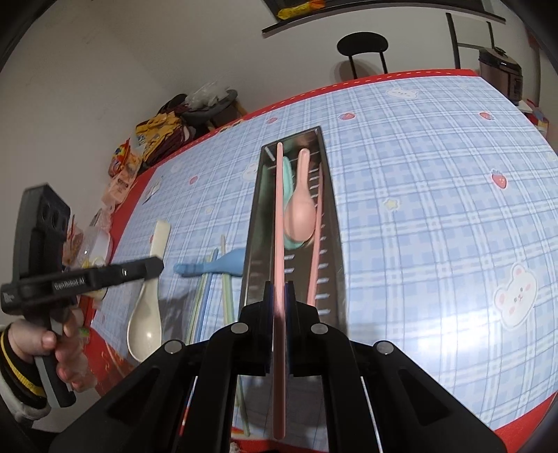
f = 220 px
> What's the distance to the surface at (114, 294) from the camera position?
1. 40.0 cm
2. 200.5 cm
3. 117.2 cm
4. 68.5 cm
1.
